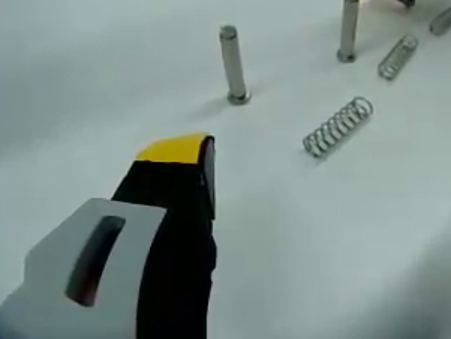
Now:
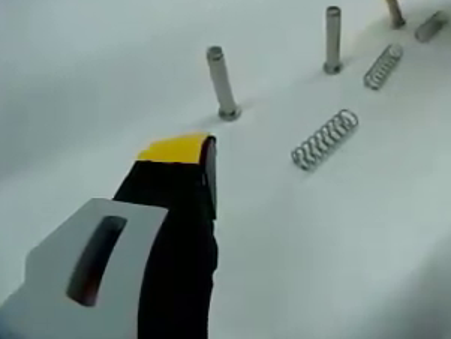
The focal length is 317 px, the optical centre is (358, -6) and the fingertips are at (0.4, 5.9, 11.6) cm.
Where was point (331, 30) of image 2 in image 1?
[348, 17]
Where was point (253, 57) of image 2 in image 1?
[266, 41]
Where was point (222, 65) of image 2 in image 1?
[235, 45]
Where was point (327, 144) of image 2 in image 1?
[340, 132]
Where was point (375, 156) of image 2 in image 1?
[388, 146]
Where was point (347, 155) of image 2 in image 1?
[358, 144]
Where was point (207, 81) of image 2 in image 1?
[218, 62]
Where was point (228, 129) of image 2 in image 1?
[236, 114]
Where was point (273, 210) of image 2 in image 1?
[281, 199]
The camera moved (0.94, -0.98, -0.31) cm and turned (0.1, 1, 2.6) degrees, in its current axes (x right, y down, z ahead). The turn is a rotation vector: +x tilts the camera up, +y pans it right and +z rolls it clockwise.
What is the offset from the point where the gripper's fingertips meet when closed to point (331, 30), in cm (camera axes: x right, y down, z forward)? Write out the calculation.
Same point in image 1: (348, 17)
Lens distortion: too large to triangulate
Depth ≈ 24.8 cm
Right of the camera = (x - centre x) · depth / focal length = (331 - 358) · 24.8 / 317 = -2.1 cm
Down from the camera = (y - centre y) · depth / focal length = (30 - (-6)) · 24.8 / 317 = 2.8 cm
From the fingertips = (right, down, depth) - fingertips = (-2.1, 2.8, 24.8) - (0.4, 5.9, 11.6) = (-2.5, -3.1, 13.2) cm
If I closed now, would that point be between the fingertips? no
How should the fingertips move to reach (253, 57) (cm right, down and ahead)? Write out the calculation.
Same point in image 1: (266, 41)
Lens distortion: small
Corrected for the turn = (266, 41) rotated by (-0.1, -1, -2.6) degrees = (262, 46)
Shift in y = 46 - 57 = -11 px
Pixels from centre = 46 - (-6) = 52 px
Depth = (focal length · move down - pixels from centre · move ahead) / shift = (317 · (-0.98) - 52 · (-0.31)) / (-11) = (-310.66 - (-16.12)) / (-11) = -294.54 / (-11) = 26.8 cm
Right of the camera ≈ -9.3 cm
Down from the camera ≈ 5.7 cm
From the fingertips = (right, down, depth) - fingertips = (-9.3, 5.7, 26.8) - (0.4, 5.9, 11.6) = (-9.7, -0.2, 15.2) cm
If I closed now, would that point be between the fingertips? no
